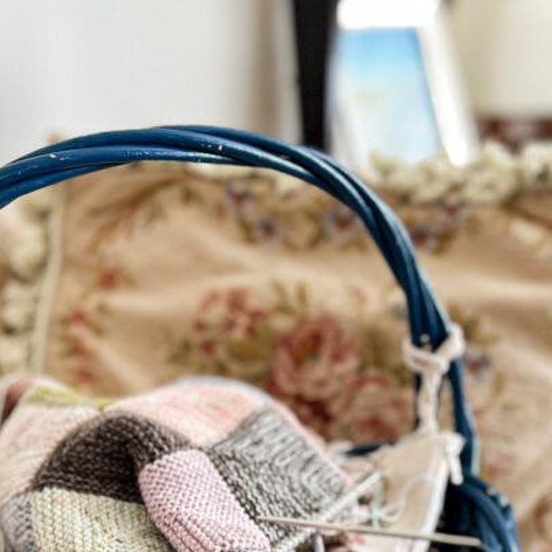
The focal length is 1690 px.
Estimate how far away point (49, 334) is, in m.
1.317
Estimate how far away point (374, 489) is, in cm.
112.2
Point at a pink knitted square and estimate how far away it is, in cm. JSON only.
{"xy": [197, 510], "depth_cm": 96.4}
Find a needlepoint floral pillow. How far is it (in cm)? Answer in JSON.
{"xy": [339, 362], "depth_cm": 126.8}
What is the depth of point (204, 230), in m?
1.308
